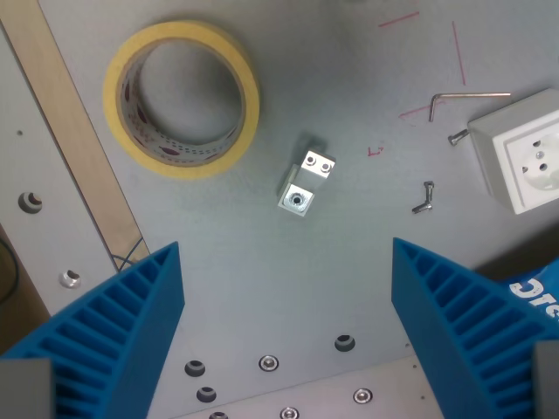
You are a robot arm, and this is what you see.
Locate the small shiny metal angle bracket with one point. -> [306, 182]
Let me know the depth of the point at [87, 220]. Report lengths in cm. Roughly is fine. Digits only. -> 43
